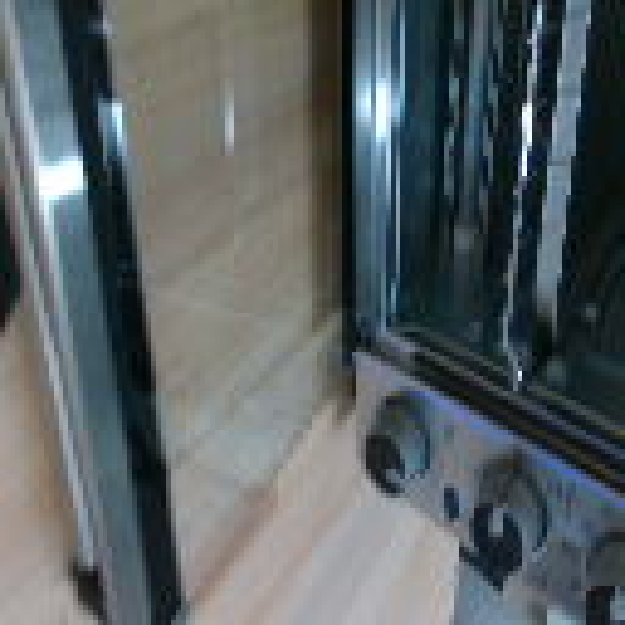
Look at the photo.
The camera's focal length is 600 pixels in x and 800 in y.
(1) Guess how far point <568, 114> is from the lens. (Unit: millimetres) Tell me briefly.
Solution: About 274 mm.
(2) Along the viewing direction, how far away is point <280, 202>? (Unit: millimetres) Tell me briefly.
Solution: The camera is 303 mm from point <280, 202>.
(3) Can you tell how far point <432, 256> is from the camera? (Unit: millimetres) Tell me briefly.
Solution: About 403 mm.
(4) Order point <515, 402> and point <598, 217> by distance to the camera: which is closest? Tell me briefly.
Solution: The nearer one is point <515, 402>.
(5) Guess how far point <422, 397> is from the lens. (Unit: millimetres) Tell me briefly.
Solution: Depth: 336 mm.
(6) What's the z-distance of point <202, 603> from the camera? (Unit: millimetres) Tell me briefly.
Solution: Approximately 320 mm.
